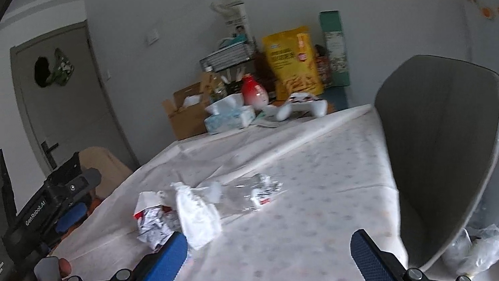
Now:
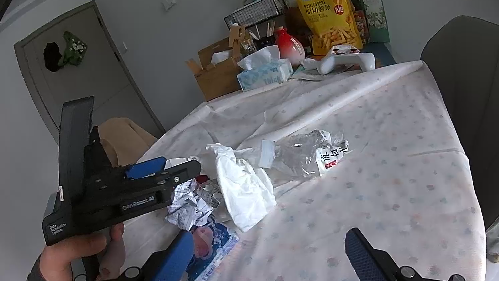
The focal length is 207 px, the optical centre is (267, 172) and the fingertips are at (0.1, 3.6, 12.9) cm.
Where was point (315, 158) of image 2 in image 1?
[251, 196]
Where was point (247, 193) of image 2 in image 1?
[199, 221]
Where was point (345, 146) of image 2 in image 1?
[277, 187]
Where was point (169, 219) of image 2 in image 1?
[140, 238]
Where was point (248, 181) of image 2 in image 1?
[200, 212]
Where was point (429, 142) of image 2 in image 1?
[357, 179]
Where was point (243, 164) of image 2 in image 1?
[197, 200]
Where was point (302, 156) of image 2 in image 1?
[243, 195]
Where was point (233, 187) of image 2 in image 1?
[189, 217]
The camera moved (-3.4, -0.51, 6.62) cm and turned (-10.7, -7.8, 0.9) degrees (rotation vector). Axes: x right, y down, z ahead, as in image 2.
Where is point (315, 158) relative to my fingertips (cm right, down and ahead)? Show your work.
Match in image 1: (251, 196)
Lens distortion: small
With the camera's turn undone = (251, 196) rotated by (10.7, 7.8, -0.9) degrees = (279, 157)
Parallax in x = 279 - 315 = -36 px
Pixels from centre = 279 - 267 = 12 px
Depth = (focal length * move right - pixels from centre * move ahead) / parallax = (207 * (-3.4) - 12 * 6.62) / (-36) = (-703.8 - 79.44) / (-36) = -783.24 / (-36) = 21.8 cm
Right of the camera = (x - centre x) * depth / focal length = (315 - 267) * 21.8 / 207 = 5.1 cm
Down from the camera = (y - centre y) * depth / focal length = (158 - 172) * 21.8 / 207 = -1.5 cm
From the fingertips = (right, down, depth) - fingertips = (5.1, -1.5, 21.8) - (0.1, 3.6, 12.9) = (5.0, -5.1, 8.9) cm
Between the fingers? no
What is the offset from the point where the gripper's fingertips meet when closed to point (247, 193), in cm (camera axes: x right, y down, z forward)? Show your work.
Match in image 1: (199, 221)
Lens distortion: too large to triangulate
Depth: about 21.2 cm
Right of the camera = (x - centre x) * depth / focal length = (247 - 267) * 21.2 / 207 = -2.0 cm
Down from the camera = (y - centre y) * depth / focal length = (193 - 172) * 21.2 / 207 = 2.2 cm
From the fingertips = (right, down, depth) - fingertips = (-2.0, 2.2, 21.2) - (0.1, 3.6, 12.9) = (-2.1, -1.4, 8.3) cm
Between the fingers? no
